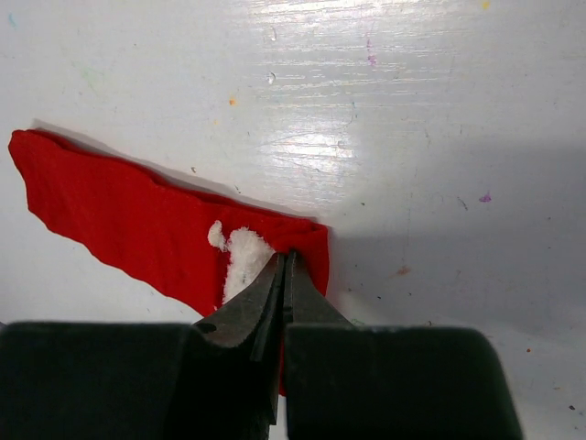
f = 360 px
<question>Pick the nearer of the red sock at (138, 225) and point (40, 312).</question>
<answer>It looks like the red sock at (138, 225) is nearer.</answer>
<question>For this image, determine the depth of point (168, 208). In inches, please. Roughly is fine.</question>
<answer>That's 7 in.</answer>
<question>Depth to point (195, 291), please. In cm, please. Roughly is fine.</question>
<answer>I'd estimate 20 cm.</answer>
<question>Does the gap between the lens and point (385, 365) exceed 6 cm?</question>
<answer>No</answer>
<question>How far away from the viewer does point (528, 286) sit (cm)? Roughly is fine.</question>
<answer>About 12 cm from the camera.</answer>
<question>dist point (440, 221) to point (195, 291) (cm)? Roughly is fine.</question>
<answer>Close to 14 cm.</answer>
